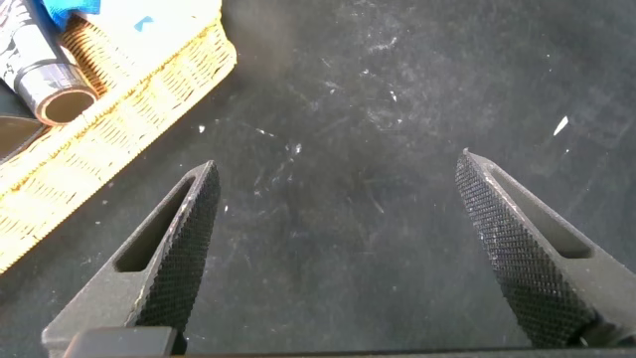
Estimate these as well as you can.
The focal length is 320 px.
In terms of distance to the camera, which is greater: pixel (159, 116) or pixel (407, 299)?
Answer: pixel (159, 116)
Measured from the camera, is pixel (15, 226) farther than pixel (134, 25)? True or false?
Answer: false
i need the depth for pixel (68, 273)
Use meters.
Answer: 0.253
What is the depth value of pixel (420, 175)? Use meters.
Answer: 0.269
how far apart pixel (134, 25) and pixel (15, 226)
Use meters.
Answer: 0.196
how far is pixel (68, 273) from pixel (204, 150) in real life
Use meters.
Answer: 0.144
